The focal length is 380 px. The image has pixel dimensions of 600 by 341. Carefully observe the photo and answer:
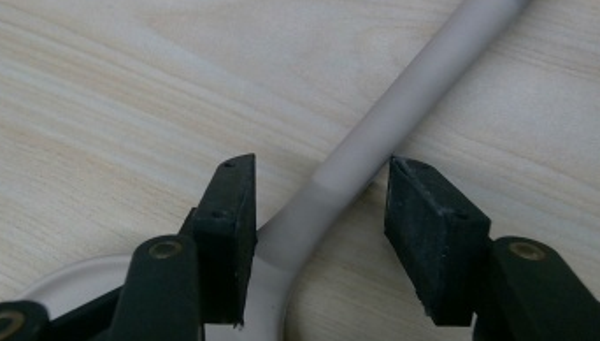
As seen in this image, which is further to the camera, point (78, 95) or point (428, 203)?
point (78, 95)

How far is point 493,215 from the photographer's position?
11.1cm

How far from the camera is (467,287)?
70 mm

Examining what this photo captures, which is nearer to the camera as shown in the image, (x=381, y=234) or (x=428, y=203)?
(x=428, y=203)

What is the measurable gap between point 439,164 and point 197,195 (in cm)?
7.6

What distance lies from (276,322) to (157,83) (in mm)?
88

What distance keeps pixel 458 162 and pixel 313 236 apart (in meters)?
0.05

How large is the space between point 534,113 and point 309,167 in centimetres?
6.8

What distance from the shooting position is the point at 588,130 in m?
0.11

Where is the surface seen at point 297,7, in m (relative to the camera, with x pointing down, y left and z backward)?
(-0.055, 0.001, -0.128)

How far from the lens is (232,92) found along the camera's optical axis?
12.6 centimetres

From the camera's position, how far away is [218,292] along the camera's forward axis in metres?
0.07

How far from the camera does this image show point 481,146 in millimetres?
114

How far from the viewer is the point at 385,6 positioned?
0.12 meters

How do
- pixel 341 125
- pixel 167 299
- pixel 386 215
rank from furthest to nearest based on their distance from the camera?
pixel 341 125 → pixel 386 215 → pixel 167 299

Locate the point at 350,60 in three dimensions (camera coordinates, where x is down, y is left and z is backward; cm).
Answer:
(-3.5, -1.6, -12.3)

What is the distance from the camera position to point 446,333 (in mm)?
108
